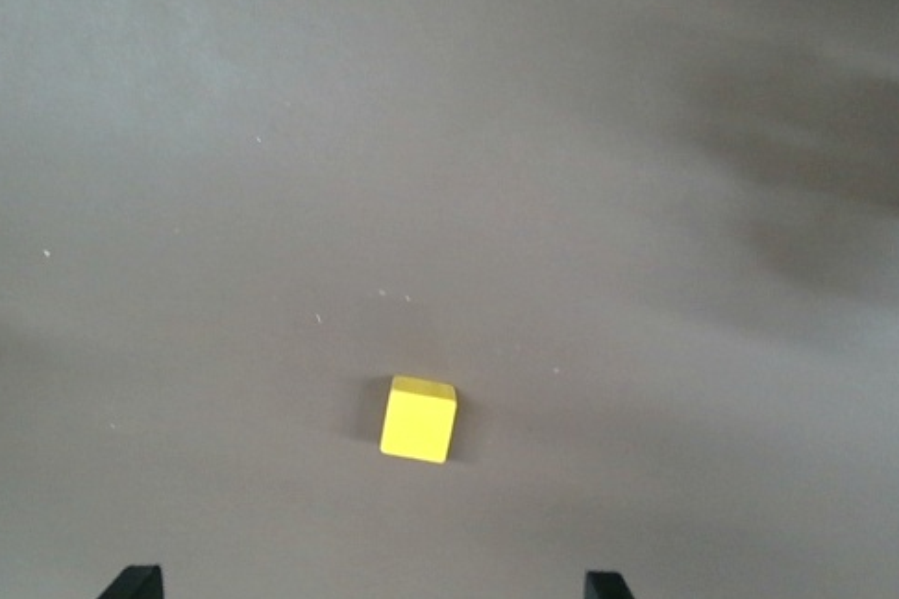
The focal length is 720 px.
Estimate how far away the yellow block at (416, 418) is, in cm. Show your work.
Real size ≈ 4.8 cm
Edges: (387, 413), (451, 425)
Size in pixels = √((451 − 387)² + (425 − 413)²) = 65 px
Depth = focal length × real size ÷ size in pixels = 720 × 4.8 ÷ 65 = 53.2 cm
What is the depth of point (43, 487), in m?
0.595
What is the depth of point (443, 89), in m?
0.535
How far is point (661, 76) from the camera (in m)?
0.531
